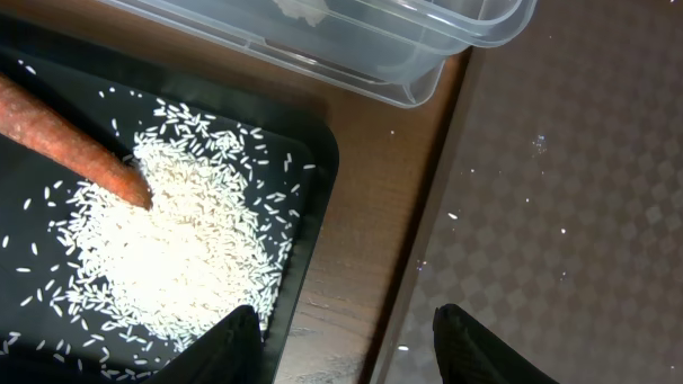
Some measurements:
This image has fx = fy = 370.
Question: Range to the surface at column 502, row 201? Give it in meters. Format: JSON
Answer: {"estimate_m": 0.249}

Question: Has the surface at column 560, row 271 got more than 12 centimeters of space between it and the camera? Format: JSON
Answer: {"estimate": true}

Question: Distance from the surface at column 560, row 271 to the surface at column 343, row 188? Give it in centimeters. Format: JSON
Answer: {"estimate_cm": 16.5}

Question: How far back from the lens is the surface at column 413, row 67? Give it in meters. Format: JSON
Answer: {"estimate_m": 0.213}

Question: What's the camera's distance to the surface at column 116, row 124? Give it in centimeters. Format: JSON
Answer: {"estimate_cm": 21.6}

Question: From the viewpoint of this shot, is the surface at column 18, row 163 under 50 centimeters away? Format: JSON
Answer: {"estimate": true}

